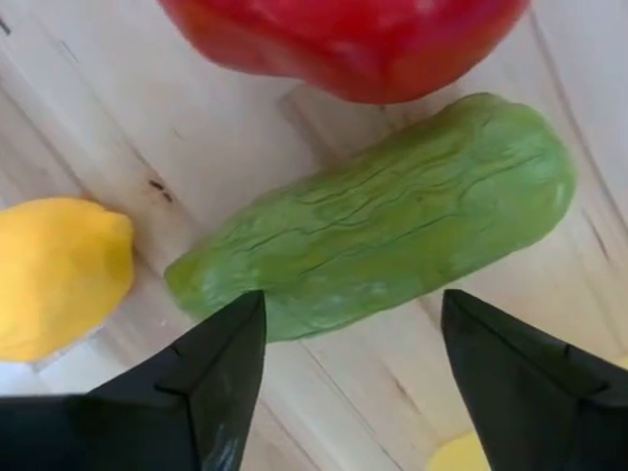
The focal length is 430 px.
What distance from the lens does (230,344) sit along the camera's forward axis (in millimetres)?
75

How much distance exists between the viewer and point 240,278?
0.124 meters

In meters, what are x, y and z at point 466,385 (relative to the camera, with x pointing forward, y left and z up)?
(0.092, -0.033, -0.033)

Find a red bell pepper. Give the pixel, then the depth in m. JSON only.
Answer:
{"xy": [348, 32], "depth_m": 0.066}

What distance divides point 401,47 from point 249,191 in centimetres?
9.3

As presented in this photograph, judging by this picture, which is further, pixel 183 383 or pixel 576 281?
pixel 576 281

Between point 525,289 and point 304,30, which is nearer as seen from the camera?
point 304,30

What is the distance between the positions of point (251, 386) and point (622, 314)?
13.7cm

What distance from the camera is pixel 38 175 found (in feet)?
0.519

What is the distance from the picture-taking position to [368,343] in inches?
6.44

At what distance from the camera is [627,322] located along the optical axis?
0.493 ft

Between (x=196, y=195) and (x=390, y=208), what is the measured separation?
0.246 ft

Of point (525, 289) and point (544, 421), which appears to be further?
point (525, 289)

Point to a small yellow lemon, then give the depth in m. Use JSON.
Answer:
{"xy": [29, 274], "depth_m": 0.123}

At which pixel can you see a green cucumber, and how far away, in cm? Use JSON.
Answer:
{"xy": [376, 224], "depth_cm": 11.4}

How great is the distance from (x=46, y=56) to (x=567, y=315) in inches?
8.07

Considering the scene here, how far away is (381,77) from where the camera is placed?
2.92 inches

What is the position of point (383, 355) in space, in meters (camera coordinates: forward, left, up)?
(0.164, -0.027, -0.047)

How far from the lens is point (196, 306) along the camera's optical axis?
0.433 ft

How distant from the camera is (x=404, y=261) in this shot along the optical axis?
0.115m
